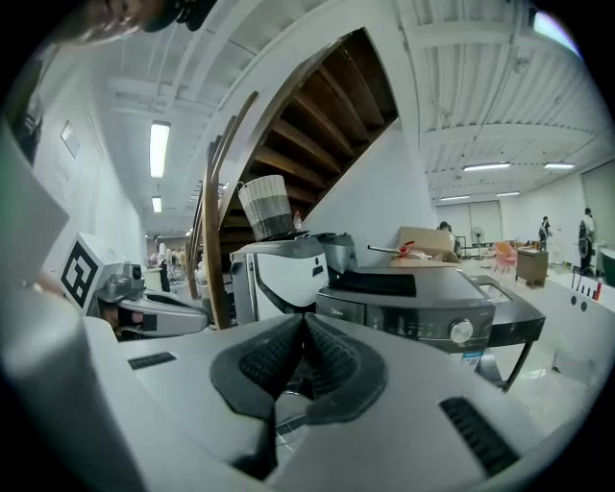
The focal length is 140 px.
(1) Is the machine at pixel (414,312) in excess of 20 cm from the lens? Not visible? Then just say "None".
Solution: Yes.
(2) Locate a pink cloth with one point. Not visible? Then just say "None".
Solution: None
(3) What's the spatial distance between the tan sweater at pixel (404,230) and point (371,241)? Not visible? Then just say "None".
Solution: None
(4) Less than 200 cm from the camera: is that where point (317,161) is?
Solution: Yes.
